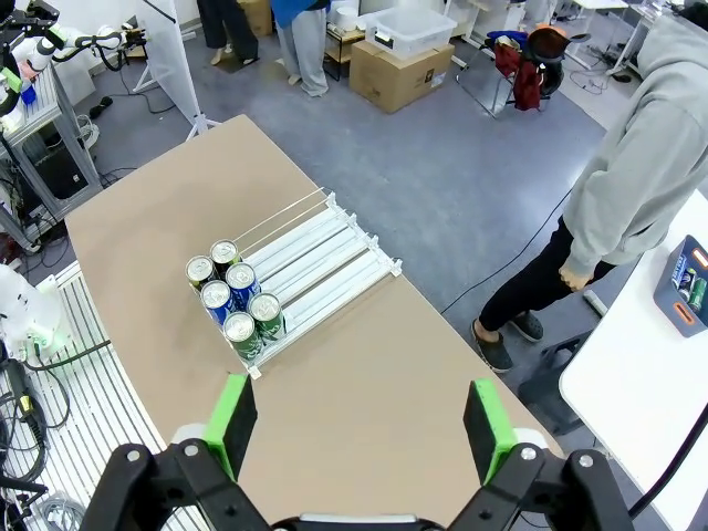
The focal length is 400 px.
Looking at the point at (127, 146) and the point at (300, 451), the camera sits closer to the point at (300, 451).
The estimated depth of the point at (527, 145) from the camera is two hundred thirty-eight centimetres.
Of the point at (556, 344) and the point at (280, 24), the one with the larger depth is the point at (280, 24).
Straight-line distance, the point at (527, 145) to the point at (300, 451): two hundred forty-three centimetres.
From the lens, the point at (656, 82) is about fifty-four centimetres away.
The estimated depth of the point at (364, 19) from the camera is two hundred sixteen centimetres.
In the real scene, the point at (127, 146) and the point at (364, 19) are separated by one hundred sixty-nine centimetres, point to point.
